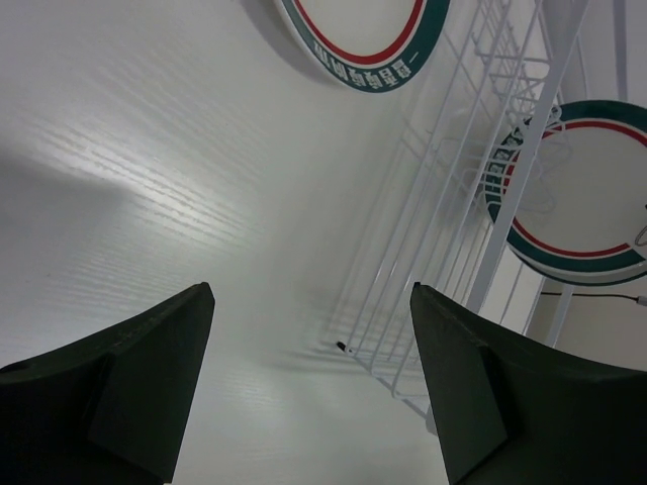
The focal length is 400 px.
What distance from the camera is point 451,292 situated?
1.660 ft

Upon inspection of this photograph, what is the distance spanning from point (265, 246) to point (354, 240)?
0.316 feet

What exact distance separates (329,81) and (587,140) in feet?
1.11

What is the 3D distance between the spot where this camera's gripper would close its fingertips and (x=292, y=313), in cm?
15.4

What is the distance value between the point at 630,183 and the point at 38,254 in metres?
0.52

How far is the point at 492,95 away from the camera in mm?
467

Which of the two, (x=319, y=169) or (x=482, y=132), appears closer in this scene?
(x=319, y=169)

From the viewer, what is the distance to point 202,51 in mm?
203

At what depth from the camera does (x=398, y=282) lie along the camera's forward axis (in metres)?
0.40

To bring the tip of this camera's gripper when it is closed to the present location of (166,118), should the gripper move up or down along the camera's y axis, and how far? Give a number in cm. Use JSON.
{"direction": "up", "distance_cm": 8.1}

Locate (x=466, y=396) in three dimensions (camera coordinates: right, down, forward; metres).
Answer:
(0.032, 0.035, 0.091)

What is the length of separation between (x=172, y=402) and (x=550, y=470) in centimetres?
9.2

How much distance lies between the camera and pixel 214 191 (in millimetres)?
225

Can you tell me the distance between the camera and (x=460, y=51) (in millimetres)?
390

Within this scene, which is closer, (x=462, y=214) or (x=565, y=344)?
(x=462, y=214)

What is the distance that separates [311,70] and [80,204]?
0.524ft

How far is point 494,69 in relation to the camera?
45.5 cm

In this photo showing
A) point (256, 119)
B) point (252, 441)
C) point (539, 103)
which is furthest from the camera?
point (252, 441)

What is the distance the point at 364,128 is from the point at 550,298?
95.8 cm

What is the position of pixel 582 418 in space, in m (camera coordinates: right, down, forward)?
(0.033, 0.023, 0.051)

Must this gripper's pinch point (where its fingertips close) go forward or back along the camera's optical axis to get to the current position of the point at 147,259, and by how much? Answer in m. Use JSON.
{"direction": "forward", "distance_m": 0.057}

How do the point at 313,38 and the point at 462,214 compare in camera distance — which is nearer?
the point at 313,38

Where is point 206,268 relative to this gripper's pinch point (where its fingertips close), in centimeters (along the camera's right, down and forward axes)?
(-6.4, -0.4, 8.4)

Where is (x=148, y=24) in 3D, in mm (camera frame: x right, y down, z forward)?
(-83, -101, 182)

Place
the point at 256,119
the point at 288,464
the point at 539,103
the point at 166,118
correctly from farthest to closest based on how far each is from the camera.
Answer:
the point at 288,464
the point at 539,103
the point at 256,119
the point at 166,118

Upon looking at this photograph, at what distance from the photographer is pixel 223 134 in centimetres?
22.2

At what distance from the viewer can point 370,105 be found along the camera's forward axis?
30.8 centimetres
